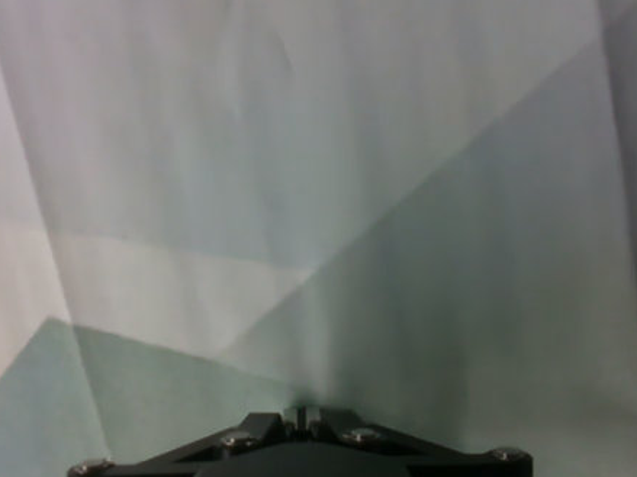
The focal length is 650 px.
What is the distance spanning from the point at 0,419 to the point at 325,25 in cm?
21.4

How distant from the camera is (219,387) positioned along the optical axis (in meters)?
0.261

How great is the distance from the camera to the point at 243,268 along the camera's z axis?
0.251 m

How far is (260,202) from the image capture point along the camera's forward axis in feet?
0.804

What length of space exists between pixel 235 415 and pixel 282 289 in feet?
0.185

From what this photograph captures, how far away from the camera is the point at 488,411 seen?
24.2cm

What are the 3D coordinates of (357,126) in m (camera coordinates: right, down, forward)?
(0.014, -0.040, 0.234)

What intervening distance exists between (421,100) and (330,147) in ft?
0.118

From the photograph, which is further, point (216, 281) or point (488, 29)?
point (216, 281)

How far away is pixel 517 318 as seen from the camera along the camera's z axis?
0.235 meters

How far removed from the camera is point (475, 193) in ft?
0.755

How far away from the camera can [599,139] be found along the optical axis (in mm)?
220

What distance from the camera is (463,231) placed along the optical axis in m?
0.233

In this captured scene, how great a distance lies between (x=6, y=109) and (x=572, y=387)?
0.238 meters

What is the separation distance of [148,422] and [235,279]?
0.241ft

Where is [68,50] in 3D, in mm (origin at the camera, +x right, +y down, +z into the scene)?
(-94, -71, 248)

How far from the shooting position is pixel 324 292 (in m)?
0.246

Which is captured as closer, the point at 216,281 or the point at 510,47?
the point at 510,47

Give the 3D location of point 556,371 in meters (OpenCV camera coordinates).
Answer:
(0.085, 0.048, 0.235)

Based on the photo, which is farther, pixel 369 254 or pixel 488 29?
pixel 369 254
